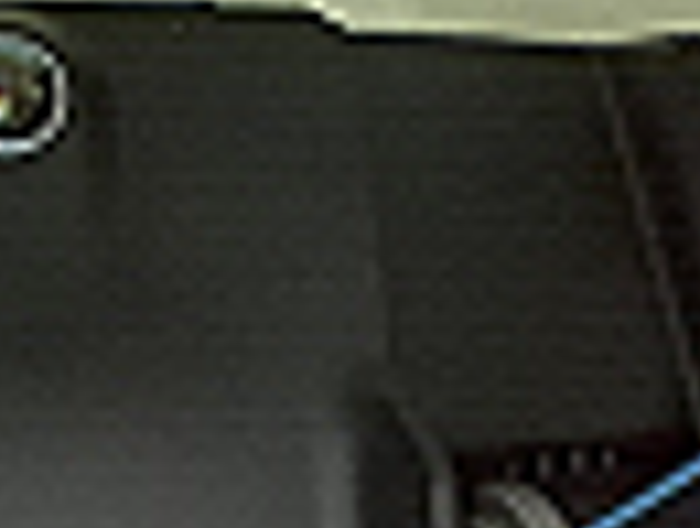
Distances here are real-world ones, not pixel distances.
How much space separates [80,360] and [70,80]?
127 millimetres

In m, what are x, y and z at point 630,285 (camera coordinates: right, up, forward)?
(0.154, -0.012, 0.548)

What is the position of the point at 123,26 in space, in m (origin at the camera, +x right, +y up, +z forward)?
(-0.107, 0.112, 0.455)

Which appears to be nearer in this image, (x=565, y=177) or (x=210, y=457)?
(x=210, y=457)

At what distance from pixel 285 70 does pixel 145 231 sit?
10.8cm

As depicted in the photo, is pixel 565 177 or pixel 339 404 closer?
pixel 339 404

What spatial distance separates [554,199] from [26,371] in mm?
299

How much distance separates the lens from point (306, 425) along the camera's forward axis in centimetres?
42.9

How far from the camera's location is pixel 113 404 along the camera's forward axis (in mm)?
415

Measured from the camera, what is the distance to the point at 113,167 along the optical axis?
439mm

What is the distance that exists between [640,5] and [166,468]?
0.705 meters

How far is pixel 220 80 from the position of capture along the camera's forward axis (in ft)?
1.523

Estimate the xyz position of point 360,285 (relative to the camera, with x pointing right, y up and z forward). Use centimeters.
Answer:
(0.5, -1.0, 45.6)

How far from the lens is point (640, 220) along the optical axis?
0.564 m

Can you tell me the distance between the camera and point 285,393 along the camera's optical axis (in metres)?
0.432

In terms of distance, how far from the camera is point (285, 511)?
1.361 ft

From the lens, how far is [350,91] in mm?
482

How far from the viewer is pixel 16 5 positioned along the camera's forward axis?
441mm

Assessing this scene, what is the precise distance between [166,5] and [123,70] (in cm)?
4.1

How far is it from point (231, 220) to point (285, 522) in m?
0.137
